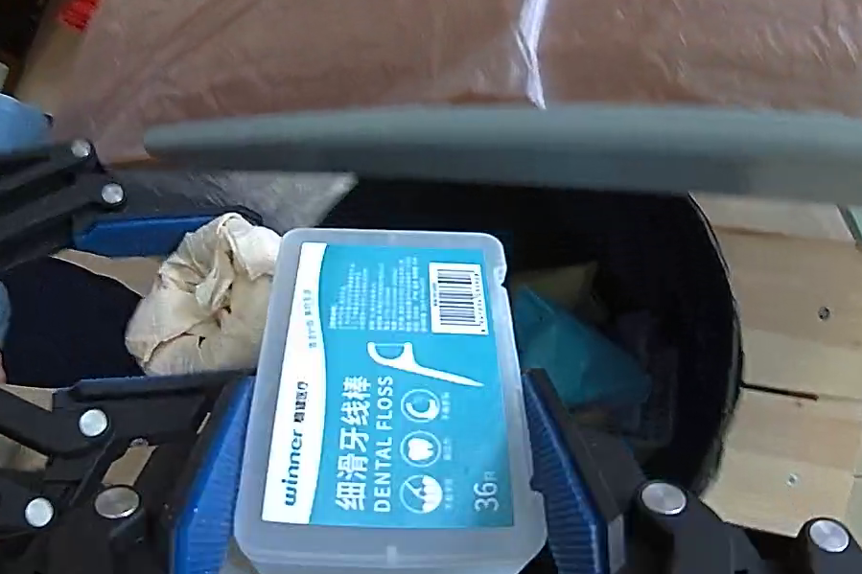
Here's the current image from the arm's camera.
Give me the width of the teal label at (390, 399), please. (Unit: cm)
Approximately 4.4 centimetres.
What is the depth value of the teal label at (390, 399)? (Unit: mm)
Approximately 111 millimetres.
